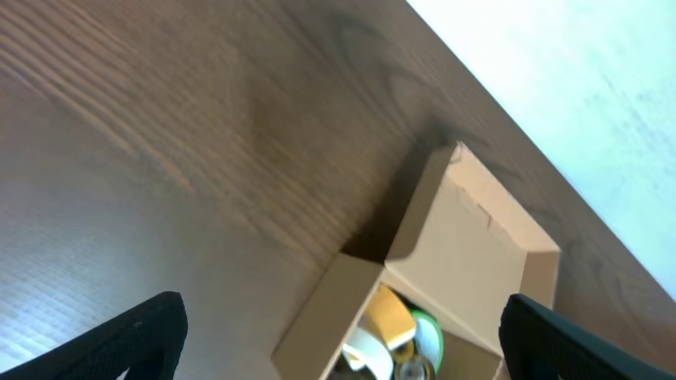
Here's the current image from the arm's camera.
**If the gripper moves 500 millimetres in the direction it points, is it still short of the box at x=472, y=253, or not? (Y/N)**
N

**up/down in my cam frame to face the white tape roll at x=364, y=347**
Down

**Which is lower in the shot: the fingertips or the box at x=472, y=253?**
The fingertips

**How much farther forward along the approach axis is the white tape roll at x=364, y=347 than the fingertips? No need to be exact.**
Approx. 147 millimetres

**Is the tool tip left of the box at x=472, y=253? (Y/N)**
Y

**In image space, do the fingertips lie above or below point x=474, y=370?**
Above

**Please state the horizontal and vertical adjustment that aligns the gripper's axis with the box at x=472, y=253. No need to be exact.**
143 millimetres right / 153 millimetres down

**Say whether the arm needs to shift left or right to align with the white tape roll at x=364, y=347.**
Right

